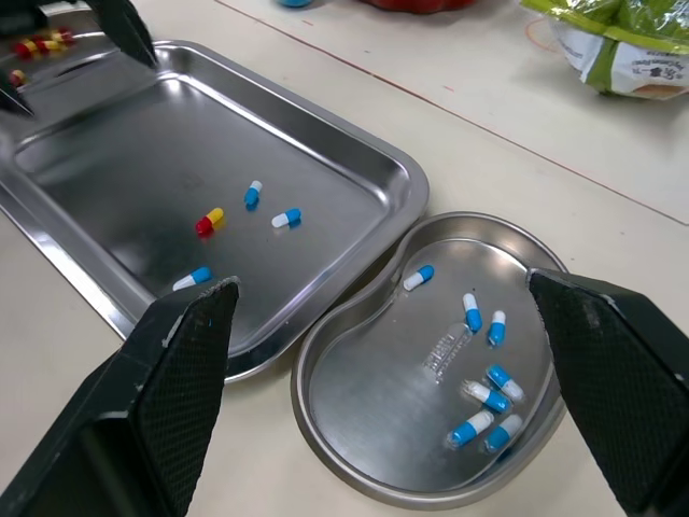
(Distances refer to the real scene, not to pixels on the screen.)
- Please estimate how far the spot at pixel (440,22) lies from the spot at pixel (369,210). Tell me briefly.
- It comes to 305 mm.
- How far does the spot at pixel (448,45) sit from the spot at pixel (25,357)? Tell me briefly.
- I get 445 mm.
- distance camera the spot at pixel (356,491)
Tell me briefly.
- Somewhere near 186 mm.
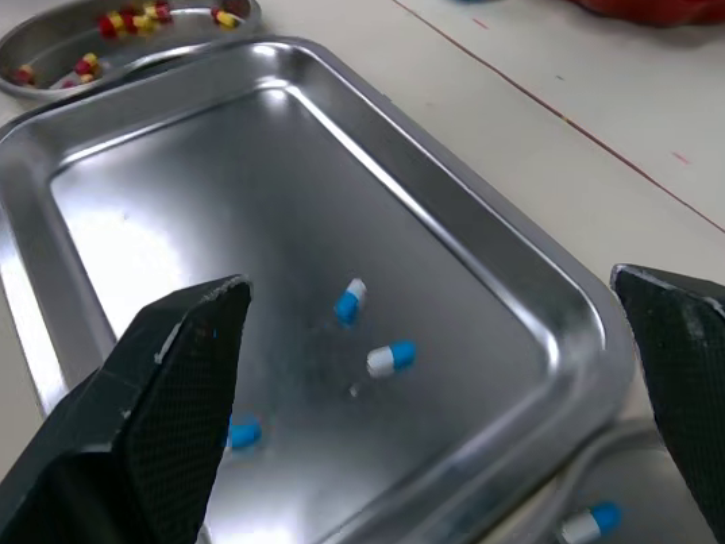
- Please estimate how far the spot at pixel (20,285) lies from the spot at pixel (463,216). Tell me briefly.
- It comes to 201 mm.
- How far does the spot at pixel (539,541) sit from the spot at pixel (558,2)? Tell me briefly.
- I get 399 mm.
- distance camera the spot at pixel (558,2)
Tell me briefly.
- Somewhere near 407 mm.
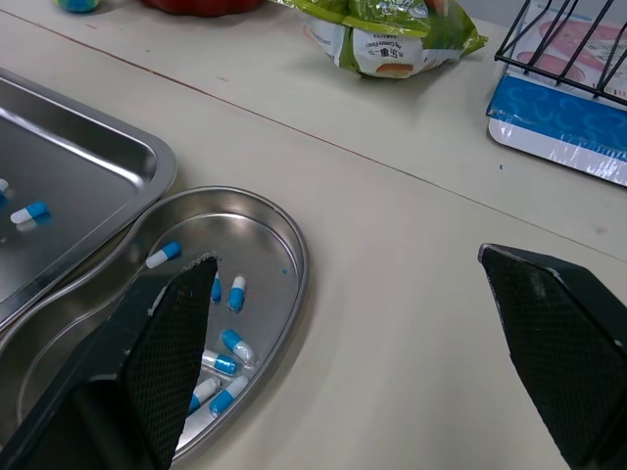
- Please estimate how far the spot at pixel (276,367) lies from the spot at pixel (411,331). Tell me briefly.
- It comes to 79 mm.
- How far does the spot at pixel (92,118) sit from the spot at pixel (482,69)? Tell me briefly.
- I get 411 mm.
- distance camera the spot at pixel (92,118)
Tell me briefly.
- Somewhere near 282 mm.
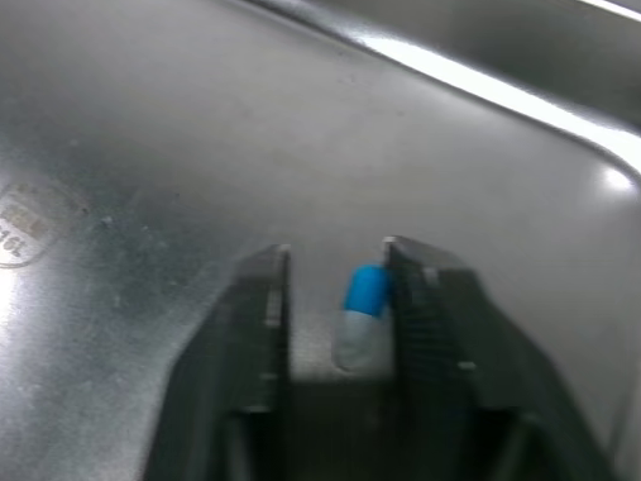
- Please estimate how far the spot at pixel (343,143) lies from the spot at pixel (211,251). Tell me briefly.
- It comes to 42 mm.
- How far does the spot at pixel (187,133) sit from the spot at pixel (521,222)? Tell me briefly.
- I get 82 mm.
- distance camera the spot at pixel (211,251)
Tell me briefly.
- Somewhere near 106 mm.
